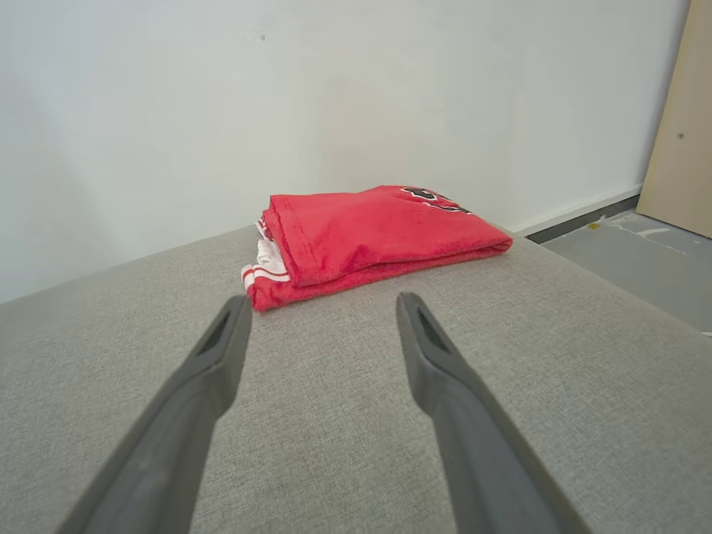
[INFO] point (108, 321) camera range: 28.6 centimeters
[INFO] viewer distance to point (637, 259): 80.2 centimeters
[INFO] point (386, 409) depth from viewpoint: 19.4 centimeters
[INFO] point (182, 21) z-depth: 48.6 centimeters
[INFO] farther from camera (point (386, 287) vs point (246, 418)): Point (386, 287)
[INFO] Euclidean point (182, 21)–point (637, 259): 94.5 centimeters
